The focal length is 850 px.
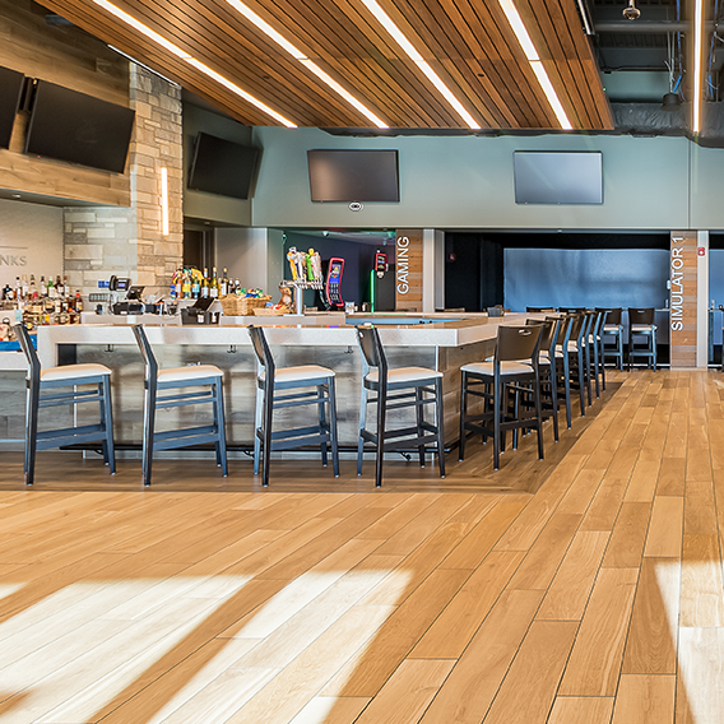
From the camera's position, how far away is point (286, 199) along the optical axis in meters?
13.1

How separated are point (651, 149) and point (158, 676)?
1199 centimetres

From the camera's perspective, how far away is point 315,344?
537 centimetres

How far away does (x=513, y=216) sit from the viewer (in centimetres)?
1297

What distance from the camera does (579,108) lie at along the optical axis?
9947mm

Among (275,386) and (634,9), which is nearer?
(275,386)

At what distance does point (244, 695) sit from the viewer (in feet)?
7.78

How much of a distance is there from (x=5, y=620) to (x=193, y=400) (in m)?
2.29

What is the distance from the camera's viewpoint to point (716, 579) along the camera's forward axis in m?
3.25

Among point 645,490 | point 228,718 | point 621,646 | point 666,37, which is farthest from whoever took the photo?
point 666,37

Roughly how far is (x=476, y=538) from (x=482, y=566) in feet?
1.33

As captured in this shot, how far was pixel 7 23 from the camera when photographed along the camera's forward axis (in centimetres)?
711

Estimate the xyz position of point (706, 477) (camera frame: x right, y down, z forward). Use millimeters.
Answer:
(2082, 695, 5110)

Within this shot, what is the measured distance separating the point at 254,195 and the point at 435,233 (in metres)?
2.89

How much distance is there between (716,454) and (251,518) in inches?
134

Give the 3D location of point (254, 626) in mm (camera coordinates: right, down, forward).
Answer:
(-348, 857, 2854)

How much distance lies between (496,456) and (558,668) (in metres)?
2.91

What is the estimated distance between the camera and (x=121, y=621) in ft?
9.57

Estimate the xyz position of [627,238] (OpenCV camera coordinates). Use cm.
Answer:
(470, -217, 1475)

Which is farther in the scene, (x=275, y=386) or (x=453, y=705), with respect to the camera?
(x=275, y=386)

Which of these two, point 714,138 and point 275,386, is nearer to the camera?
point 275,386

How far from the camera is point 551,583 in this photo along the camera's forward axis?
10.7ft

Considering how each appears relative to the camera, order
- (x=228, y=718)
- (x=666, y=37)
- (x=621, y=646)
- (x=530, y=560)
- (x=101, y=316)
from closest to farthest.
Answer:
1. (x=228, y=718)
2. (x=621, y=646)
3. (x=530, y=560)
4. (x=101, y=316)
5. (x=666, y=37)
